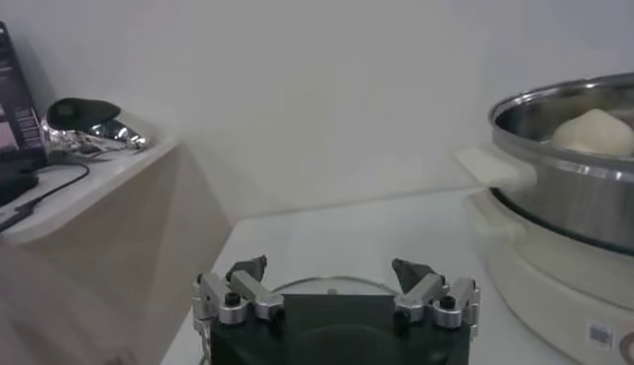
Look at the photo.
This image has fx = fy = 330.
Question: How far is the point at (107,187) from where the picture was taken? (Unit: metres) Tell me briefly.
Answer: Looks like 0.469 m.

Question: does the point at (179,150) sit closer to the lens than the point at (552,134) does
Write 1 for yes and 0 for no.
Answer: 0

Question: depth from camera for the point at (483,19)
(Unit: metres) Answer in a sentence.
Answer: Its depth is about 0.521 m.

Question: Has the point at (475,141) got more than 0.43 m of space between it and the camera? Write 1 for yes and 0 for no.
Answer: 1

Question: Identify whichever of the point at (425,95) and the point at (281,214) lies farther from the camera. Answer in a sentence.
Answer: My answer is the point at (281,214).

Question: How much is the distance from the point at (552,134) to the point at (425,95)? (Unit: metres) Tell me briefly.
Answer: About 0.229 m.

